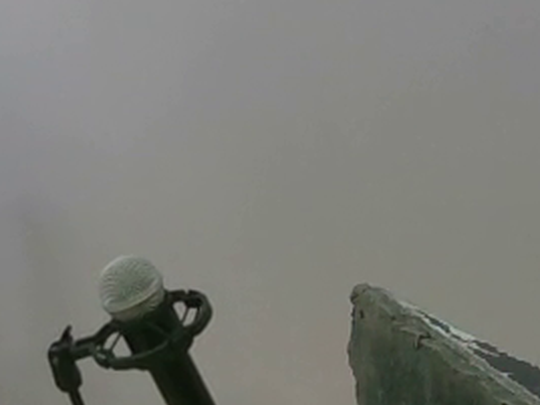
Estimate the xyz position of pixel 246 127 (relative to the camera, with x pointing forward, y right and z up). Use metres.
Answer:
(0.791, -0.024, 0.066)

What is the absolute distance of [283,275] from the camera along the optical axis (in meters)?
0.845

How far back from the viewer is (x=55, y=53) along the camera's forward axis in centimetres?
82.6

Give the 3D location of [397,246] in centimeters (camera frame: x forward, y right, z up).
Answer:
(79.2, 10.5, -3.8)

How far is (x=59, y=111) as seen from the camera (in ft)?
2.799

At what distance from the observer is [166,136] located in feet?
2.706

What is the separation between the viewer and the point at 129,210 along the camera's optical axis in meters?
0.875

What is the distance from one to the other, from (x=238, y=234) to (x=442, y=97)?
9.13 inches

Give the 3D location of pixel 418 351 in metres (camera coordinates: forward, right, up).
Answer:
(0.123, 0.019, -0.020)

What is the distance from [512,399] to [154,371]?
59.1 centimetres

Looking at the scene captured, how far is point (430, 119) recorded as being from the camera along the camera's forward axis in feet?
2.402

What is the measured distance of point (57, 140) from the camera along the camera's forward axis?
0.870 metres

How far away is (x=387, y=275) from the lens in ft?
2.649

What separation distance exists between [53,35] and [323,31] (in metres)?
0.264

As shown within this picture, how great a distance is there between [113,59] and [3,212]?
0.806 feet

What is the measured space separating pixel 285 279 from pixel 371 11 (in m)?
0.268

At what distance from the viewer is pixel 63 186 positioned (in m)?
0.892
